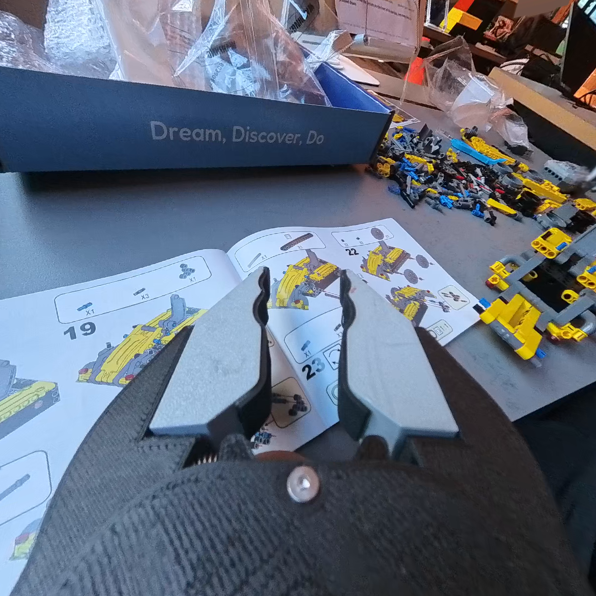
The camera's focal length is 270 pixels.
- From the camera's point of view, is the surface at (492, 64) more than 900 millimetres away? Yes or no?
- Yes
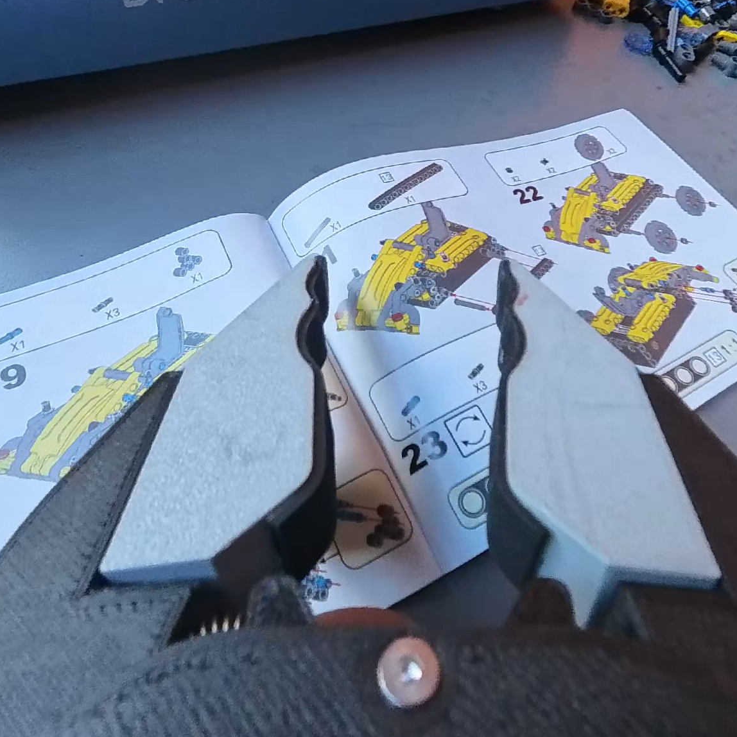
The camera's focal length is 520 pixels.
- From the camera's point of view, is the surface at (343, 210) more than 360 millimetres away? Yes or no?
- No
